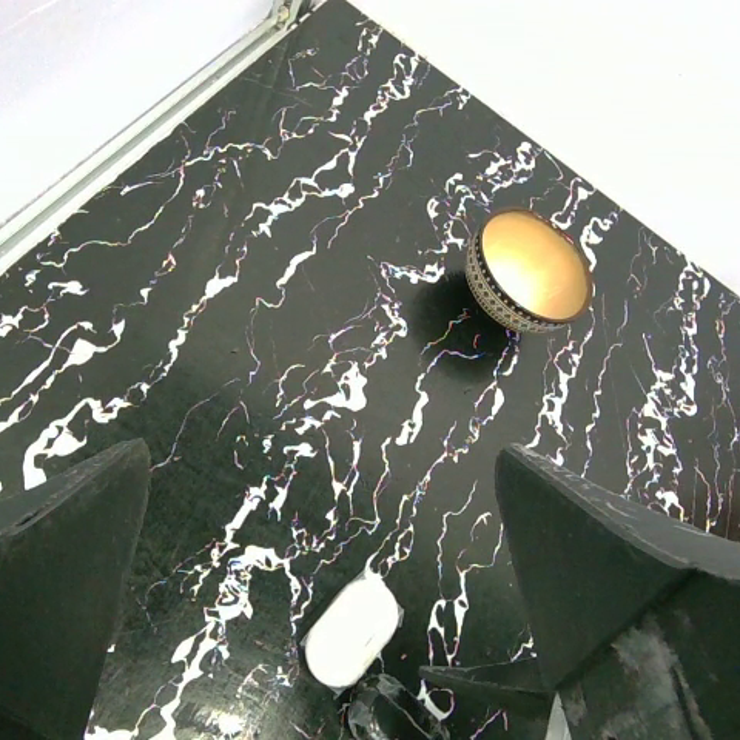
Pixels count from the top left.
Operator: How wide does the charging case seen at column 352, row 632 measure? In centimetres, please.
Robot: 4.3 centimetres
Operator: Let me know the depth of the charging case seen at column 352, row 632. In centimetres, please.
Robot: Approximately 35.4 centimetres.
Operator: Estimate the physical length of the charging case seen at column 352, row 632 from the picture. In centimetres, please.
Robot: Looks like 6.8 centimetres.
